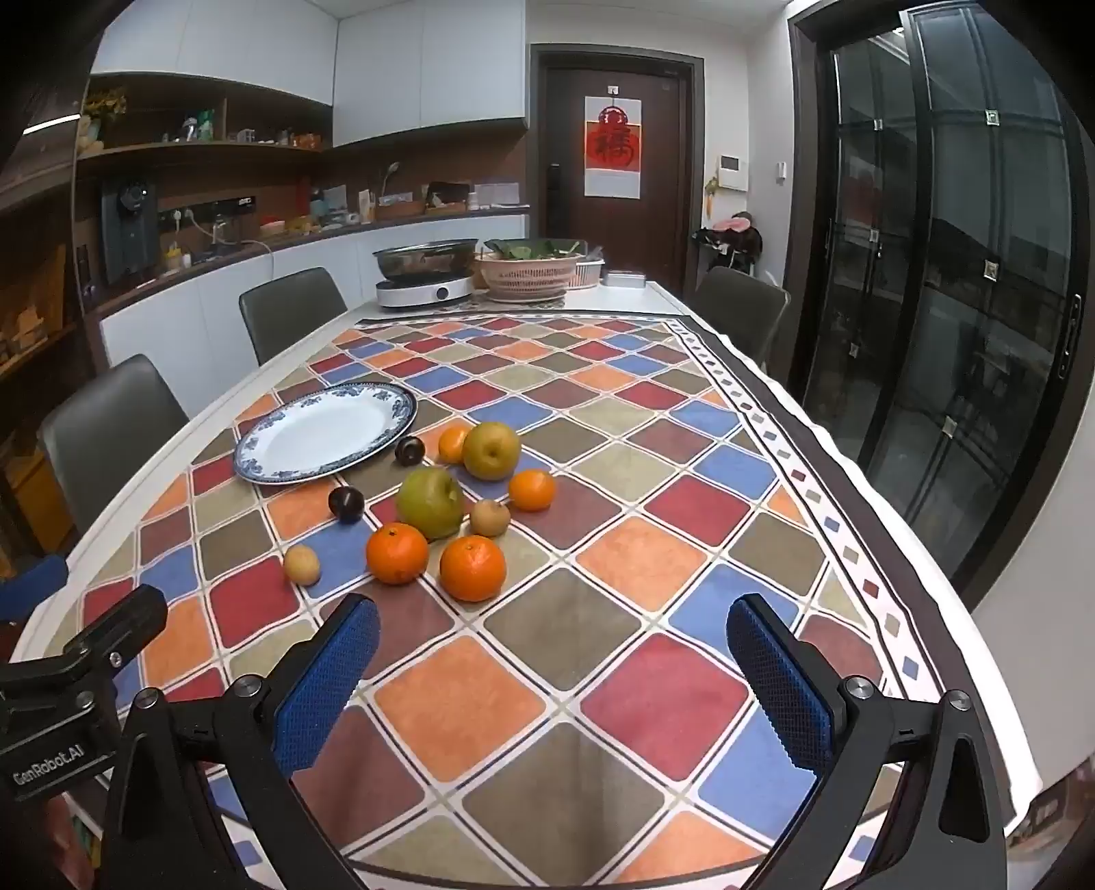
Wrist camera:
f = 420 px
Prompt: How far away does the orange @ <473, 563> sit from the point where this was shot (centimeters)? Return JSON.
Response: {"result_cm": 23.5}

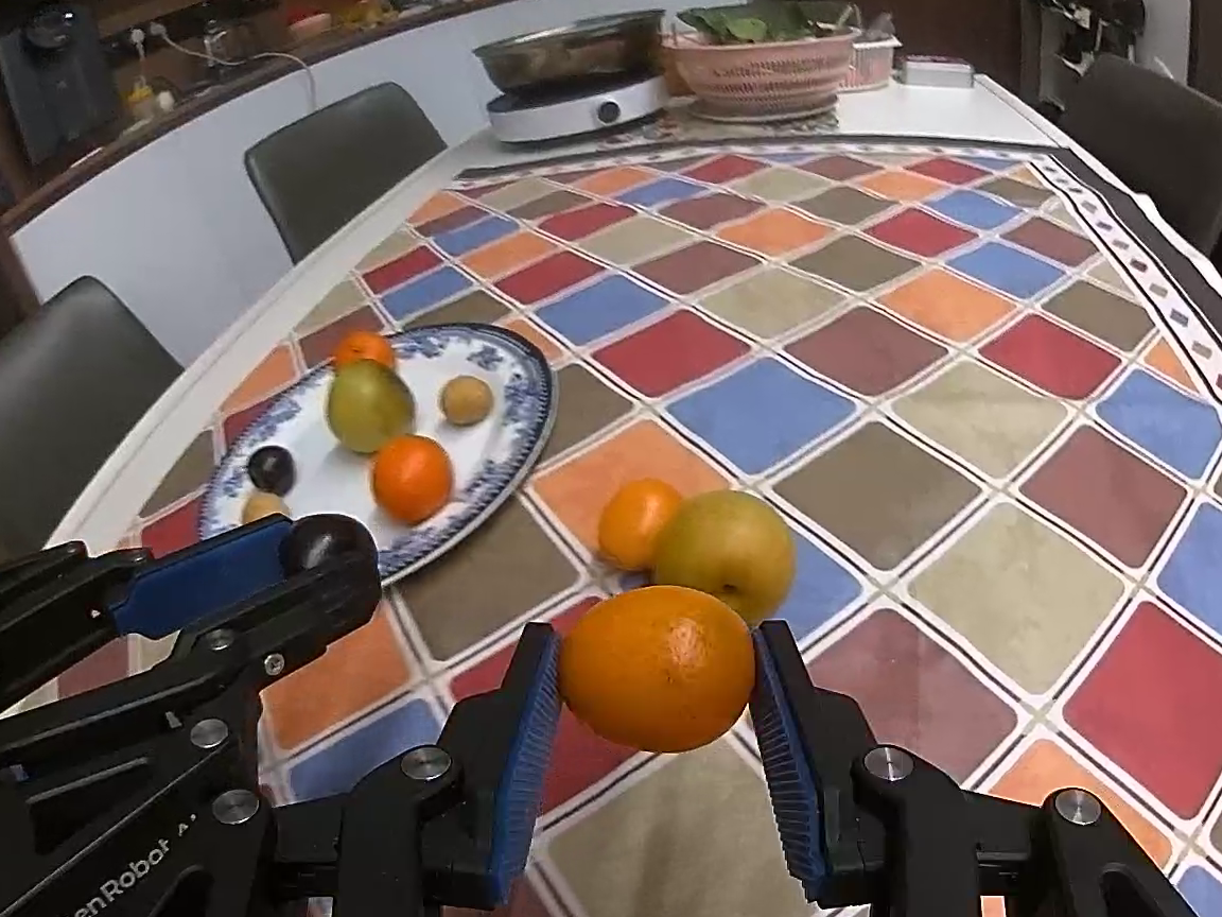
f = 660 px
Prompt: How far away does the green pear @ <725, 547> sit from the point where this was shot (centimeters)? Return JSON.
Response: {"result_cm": 20.1}

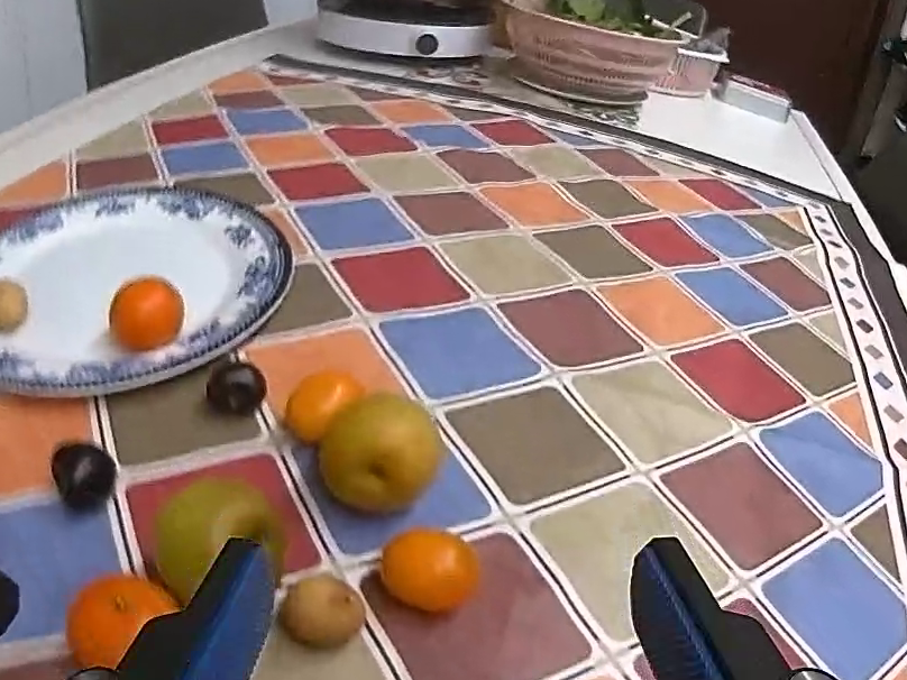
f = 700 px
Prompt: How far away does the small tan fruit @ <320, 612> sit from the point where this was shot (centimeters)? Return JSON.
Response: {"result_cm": 21.8}

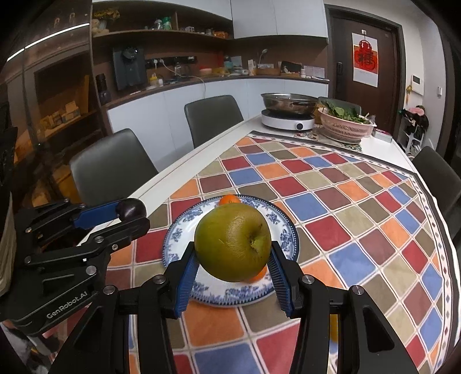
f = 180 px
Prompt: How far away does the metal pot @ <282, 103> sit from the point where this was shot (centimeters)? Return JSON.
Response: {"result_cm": 62.9}

